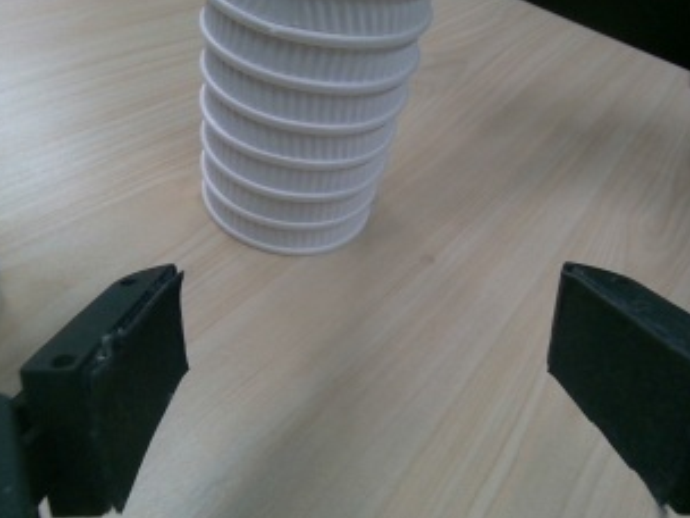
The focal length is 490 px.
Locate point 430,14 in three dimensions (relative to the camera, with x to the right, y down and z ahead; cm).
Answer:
(2.8, -8.0, 16.2)

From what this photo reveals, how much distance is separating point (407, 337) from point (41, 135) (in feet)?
0.638

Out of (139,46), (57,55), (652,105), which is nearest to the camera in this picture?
(57,55)

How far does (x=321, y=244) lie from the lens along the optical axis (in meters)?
0.209

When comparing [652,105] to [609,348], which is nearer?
[609,348]

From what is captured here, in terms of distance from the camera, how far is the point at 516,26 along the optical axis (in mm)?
453

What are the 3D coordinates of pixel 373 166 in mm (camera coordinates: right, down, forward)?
(11, -37, 197)

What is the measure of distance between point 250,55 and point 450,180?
0.147 meters

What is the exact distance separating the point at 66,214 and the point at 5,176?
3.7 cm

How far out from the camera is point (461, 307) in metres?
0.209

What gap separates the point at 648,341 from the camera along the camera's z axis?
6.3 cm

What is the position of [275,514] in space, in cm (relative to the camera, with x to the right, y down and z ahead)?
(-2.0, 7.4, 14.1)

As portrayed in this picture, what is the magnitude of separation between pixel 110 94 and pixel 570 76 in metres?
0.340

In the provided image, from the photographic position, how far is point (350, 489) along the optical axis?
15.0 cm

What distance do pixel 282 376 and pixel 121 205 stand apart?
0.346ft

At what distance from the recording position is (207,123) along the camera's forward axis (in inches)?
7.19

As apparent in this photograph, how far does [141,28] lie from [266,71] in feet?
0.717

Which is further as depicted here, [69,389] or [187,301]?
[187,301]

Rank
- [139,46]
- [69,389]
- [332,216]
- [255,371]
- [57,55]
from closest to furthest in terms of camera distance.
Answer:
1. [69,389]
2. [255,371]
3. [332,216]
4. [57,55]
5. [139,46]

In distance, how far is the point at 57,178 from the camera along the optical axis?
0.693ft

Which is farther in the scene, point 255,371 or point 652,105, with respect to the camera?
point 652,105

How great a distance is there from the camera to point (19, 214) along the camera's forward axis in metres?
0.193

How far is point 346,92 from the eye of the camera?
15.6cm
